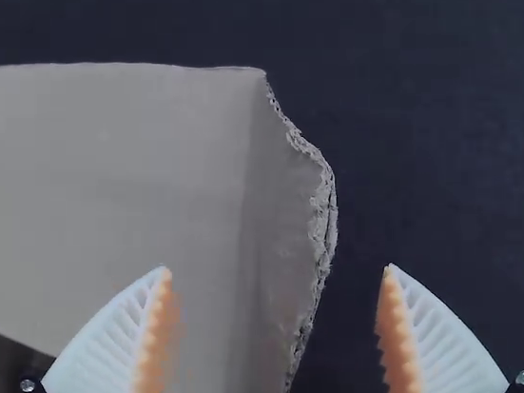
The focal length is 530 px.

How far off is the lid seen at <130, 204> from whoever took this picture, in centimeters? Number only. 19.6
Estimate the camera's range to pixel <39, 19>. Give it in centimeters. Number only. 47.6
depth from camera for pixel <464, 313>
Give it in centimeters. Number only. 27.0
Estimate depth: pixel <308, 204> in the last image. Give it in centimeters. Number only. 10.2
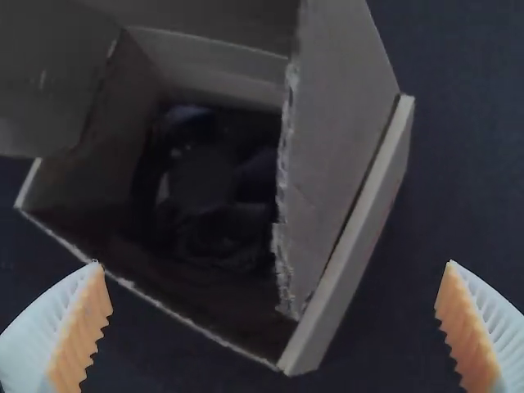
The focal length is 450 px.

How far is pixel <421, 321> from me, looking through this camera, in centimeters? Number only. 24.0
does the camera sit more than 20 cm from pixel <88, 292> nope
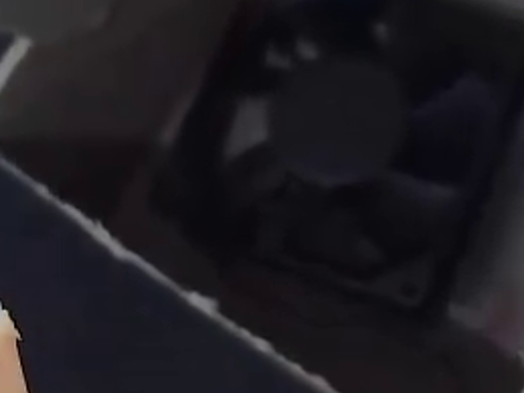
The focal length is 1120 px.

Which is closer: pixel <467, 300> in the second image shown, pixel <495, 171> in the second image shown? pixel <467, 300> in the second image shown
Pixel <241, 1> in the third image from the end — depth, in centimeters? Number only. 41.2
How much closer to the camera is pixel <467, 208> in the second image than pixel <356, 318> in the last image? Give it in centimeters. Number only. 9.5
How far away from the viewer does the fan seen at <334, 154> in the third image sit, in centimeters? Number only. 34.1
